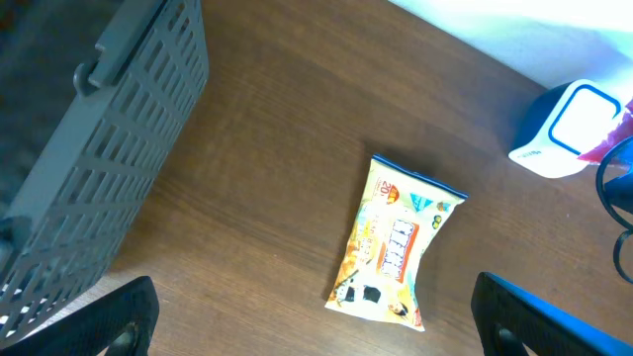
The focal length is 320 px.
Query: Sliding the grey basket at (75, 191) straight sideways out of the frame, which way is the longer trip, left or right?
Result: right
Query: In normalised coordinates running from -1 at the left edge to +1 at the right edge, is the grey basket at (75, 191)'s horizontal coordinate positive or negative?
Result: negative
